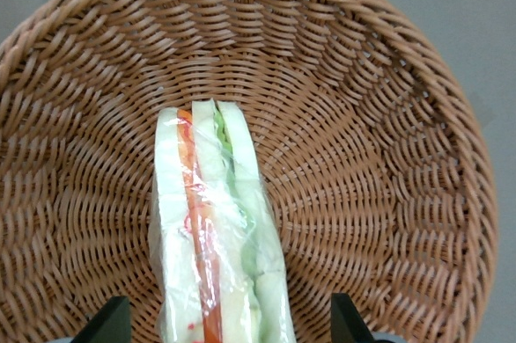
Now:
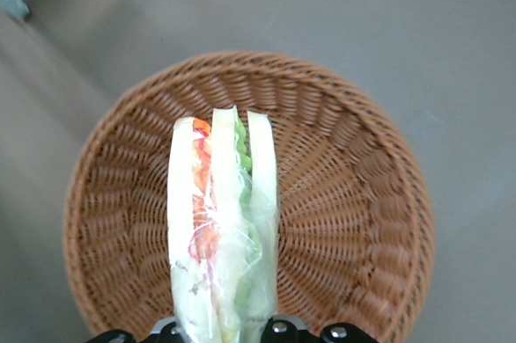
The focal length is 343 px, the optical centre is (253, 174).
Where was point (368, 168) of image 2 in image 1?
[406, 154]
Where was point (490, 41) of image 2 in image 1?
out of view
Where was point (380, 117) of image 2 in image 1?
[446, 78]
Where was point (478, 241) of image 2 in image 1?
out of view
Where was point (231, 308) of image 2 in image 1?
moved
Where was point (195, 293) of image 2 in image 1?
moved
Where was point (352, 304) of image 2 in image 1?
hidden
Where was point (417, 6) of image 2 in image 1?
out of view
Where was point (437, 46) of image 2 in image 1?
[503, 15]
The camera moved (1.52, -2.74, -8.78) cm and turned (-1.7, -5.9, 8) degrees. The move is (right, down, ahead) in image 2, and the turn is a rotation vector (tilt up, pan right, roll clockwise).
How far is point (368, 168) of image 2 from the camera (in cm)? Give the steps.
Match in image 1: (406, 154)
Lens distortion: small
Without the rotation = (406, 154) rotated by (1.7, 5.9, -8) degrees = (446, 118)
Disparity in x = 446 - 368 = 78 px
Pixels from centre = 446 - 253 = 193 px
Depth = (focal length * move right - pixels from centre * move ahead) / disparity = (343 * 1.52 - 193 * (-8.78)) / 78 = (521.36 - (-1694.54)) / 78 = 2215.9 / 78 = 28.4 cm
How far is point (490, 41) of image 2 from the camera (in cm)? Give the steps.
Match in image 1: out of view, so can't triangulate
Depth ~ 29.8 cm
